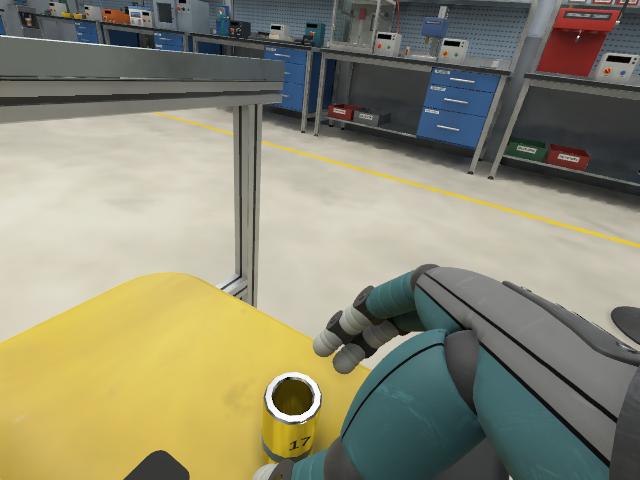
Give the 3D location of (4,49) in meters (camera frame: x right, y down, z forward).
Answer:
(-0.322, -0.195, 0.336)

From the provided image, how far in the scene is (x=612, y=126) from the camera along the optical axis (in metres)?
3.028

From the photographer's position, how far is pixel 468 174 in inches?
121.98

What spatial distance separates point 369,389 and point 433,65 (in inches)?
133.27

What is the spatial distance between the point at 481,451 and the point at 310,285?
122.1 centimetres

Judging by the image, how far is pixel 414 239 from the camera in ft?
5.901

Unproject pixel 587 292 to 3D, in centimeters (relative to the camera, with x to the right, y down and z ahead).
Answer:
(124.4, 24.4, 152.9)

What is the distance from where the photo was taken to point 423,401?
6.8cm

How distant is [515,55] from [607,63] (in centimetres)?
89.2

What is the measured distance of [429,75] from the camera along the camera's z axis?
3624 mm

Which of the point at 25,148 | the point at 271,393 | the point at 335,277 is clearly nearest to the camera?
the point at 271,393

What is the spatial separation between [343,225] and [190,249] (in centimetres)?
81.6

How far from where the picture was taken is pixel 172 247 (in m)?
1.461

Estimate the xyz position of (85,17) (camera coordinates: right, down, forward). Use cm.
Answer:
(-372.5, -353.4, 522.3)

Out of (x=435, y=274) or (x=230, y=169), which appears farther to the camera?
(x=230, y=169)

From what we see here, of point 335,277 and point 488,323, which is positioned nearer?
point 488,323

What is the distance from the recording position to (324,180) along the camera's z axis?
2.479m

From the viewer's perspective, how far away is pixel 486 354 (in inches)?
2.57

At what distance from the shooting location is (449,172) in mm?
3083

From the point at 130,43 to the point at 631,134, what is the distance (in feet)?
22.544

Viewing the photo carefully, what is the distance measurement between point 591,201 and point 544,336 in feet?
11.705

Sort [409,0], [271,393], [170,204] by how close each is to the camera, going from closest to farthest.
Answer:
[271,393] < [170,204] < [409,0]

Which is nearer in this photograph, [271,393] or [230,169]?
[271,393]
